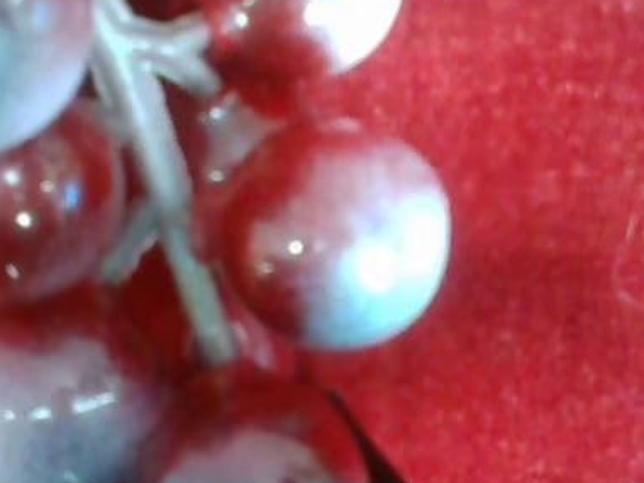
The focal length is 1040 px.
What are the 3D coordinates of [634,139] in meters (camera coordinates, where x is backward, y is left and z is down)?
(-0.109, -0.032, -0.010)

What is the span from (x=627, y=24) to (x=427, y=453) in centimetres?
5.2

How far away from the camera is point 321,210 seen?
8.3 centimetres

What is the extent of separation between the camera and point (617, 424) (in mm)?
122

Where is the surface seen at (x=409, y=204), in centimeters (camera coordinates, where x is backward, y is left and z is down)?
(-8.5, -0.7, -0.3)

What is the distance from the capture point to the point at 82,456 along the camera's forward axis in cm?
8.8

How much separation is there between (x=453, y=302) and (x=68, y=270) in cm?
4.4

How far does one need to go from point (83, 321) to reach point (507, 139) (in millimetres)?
47

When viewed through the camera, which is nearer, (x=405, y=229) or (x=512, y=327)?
(x=405, y=229)

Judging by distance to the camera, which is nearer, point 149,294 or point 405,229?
point 405,229

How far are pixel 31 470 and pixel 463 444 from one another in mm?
53

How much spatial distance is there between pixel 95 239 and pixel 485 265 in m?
0.04

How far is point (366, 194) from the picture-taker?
0.08 m

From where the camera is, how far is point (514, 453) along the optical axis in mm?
122

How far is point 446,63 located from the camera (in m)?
0.10

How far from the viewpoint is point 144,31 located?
0.306 ft

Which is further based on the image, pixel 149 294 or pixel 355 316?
pixel 149 294

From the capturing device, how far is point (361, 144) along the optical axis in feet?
0.28

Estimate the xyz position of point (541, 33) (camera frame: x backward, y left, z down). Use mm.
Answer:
(-104, -21, -20)

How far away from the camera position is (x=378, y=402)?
4.65 inches
